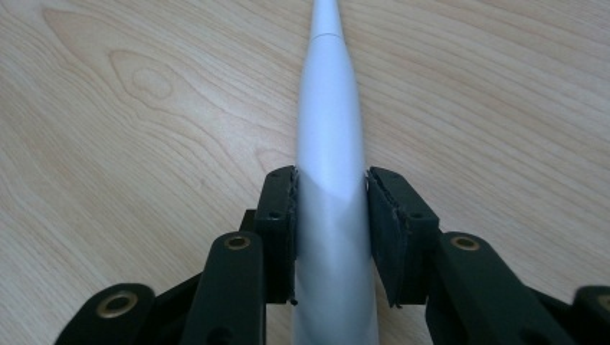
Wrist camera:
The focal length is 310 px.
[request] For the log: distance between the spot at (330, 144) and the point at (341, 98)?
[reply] 1.9 centimetres
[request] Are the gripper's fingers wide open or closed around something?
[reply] They are closed around something, with one finger on each side of it.
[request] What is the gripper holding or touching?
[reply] A smooth white tapered object.
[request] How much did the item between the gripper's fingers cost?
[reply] I can't tell its price from the photo.
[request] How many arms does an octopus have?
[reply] An octopus has eight arms.
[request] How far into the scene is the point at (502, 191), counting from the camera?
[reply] 11.7 centimetres
